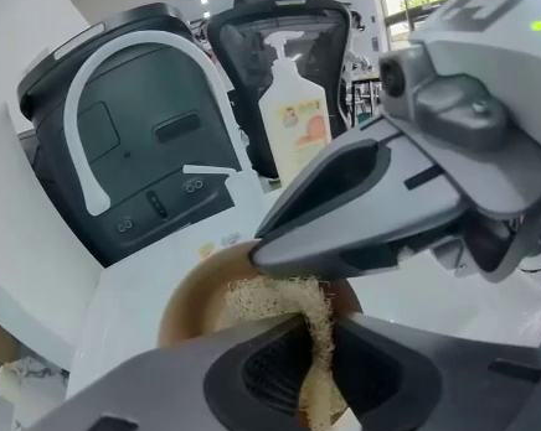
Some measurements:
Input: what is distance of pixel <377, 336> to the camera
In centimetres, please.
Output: 4.7 cm.
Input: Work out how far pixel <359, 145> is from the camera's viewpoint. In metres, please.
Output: 0.102 m.
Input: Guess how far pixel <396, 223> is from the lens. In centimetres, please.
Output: 6.1 cm.
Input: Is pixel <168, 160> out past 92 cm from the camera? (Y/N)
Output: N.
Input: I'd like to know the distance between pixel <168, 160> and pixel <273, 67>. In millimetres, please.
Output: 365 mm.
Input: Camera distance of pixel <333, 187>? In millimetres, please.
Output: 120 mm.
